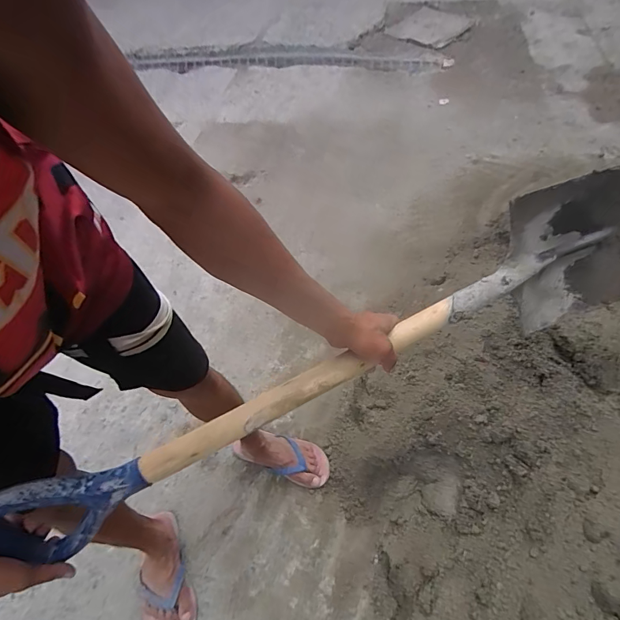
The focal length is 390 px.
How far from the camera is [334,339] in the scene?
0.47 m

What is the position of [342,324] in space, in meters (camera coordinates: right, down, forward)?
(0.041, 0.019, 0.460)

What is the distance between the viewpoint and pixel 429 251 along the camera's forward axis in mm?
1460

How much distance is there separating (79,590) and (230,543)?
1.163 feet

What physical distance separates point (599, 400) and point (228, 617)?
0.98 metres

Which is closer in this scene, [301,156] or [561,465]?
[561,465]

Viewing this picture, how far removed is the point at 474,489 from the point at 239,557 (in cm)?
57.9

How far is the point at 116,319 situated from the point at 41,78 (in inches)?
16.08

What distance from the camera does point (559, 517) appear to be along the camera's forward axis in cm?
71.2

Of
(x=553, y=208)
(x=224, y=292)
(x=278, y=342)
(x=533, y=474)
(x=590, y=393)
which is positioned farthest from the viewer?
(x=224, y=292)

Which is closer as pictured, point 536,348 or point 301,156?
point 536,348

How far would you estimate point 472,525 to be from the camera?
0.78m

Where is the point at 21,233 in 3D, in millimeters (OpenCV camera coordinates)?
(-154, -40, 231)

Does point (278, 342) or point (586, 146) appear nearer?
point (278, 342)

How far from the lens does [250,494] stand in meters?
0.99

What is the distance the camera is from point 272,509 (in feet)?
3.13

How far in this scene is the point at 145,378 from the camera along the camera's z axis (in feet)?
2.06

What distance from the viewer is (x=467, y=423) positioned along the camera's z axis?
88.4 cm

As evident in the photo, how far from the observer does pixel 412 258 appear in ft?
4.77

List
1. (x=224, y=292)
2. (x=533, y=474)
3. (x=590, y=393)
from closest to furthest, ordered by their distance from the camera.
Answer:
(x=533, y=474)
(x=590, y=393)
(x=224, y=292)

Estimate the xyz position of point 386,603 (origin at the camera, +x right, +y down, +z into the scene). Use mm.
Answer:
(168, 642, 777)

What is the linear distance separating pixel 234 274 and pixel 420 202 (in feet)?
4.86

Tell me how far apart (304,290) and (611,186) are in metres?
0.47
